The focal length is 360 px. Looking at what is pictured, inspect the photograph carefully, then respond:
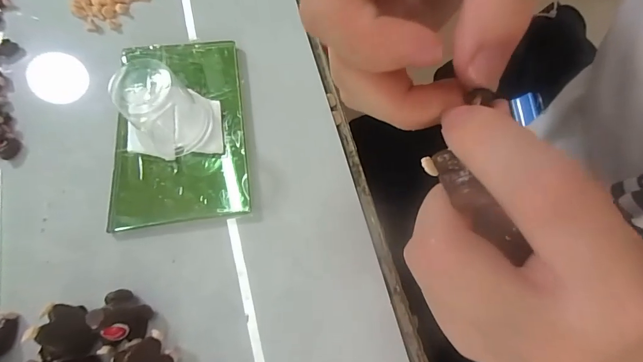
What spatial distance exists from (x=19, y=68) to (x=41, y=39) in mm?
22

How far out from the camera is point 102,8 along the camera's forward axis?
215 mm

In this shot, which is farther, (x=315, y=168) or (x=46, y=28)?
(x=46, y=28)

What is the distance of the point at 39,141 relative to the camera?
0.191m

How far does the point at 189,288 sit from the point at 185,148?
6.8cm

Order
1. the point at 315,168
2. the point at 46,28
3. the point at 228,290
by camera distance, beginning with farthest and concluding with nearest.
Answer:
the point at 46,28, the point at 315,168, the point at 228,290

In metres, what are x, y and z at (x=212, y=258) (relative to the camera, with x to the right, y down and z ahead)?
(-0.052, 0.037, 0.171)

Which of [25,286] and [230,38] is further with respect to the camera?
[230,38]

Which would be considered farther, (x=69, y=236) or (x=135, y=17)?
(x=135, y=17)

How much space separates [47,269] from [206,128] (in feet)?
0.325

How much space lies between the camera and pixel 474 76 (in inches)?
4.25

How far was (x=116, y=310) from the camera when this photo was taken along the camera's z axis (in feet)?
0.491

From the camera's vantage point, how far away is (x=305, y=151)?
0.195 metres

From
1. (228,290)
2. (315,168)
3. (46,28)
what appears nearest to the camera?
(228,290)

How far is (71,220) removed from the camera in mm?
178

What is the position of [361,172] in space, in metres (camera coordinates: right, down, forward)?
(0.021, -0.005, 0.191)

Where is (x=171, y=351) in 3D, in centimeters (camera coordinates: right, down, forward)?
(-6.4, 7.4, 15.6)

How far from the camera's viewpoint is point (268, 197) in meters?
0.180

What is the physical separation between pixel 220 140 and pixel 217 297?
0.247ft

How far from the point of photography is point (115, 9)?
216mm

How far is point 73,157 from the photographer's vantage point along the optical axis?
18.7 cm
